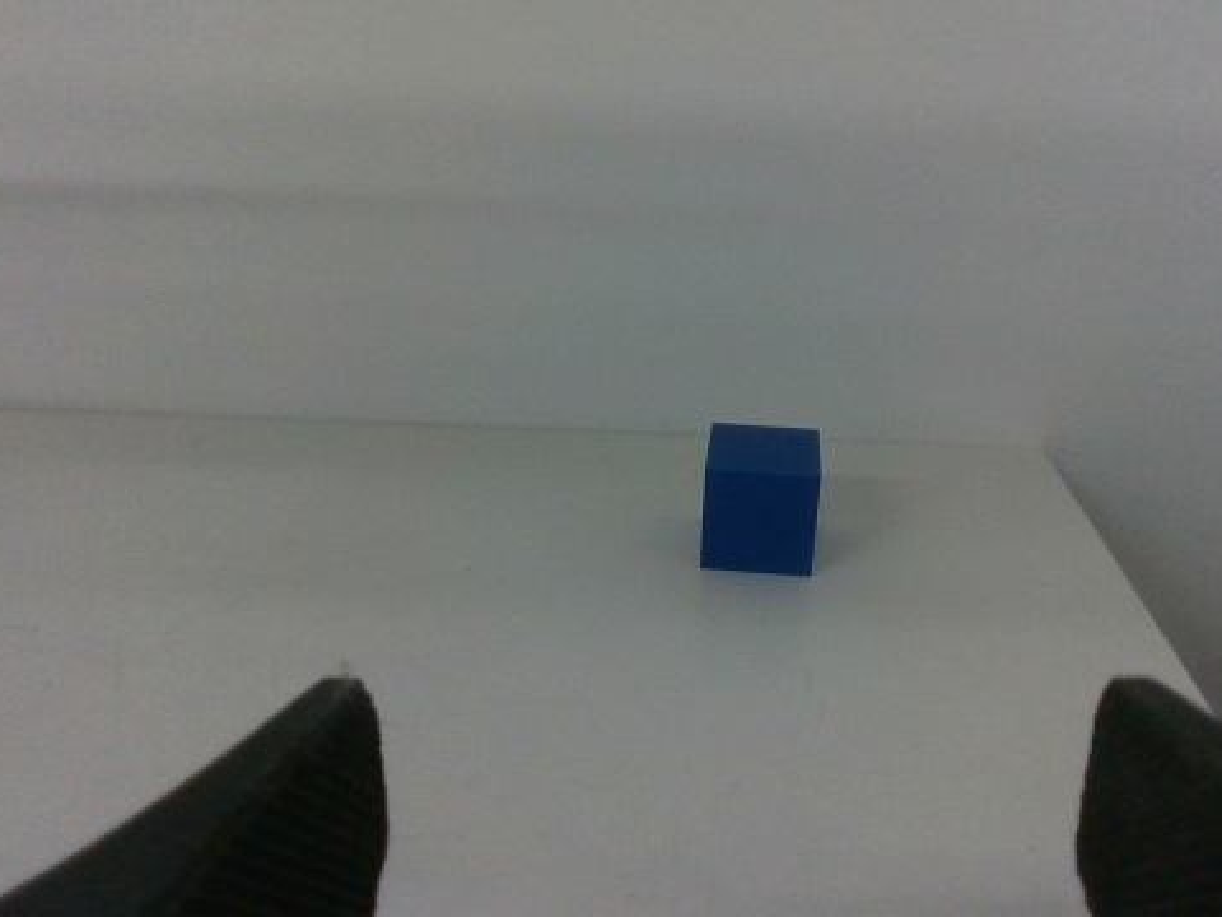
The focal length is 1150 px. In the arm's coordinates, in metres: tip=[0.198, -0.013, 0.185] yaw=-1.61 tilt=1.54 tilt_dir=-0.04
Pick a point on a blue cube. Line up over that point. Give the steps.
Blue cube: at (762, 497)
Going straight down, the gripper lands: below the picture
Gap right in the picture ≈ 0.036 m
Gap up in the picture ≈ 0.359 m
Picture right, in the arm's axes = (cos(yaw), sin(yaw)) = (cos(-1.61), sin(-1.61)) = (-0.039, -0.999)
Picture up, in the arm's axes = (-sin(yaw), cos(yaw)) = (0.999, -0.039)
Move = gap right × picture right + gap up × picture up = 0.036 × (-0.039, -0.999) + 0.359 × (0.999, -0.039) = (0.357, -0.050) m
Goal = tip + move = (0.198, -0.013) + (0.357, -0.050) = (0.555, -0.063) m
Length of the move = √(0.357² + (-0.050)²) = 0.360 m
Lined up to begin with (within 0.02 m)? 0.360 ≥ 0.02, so no
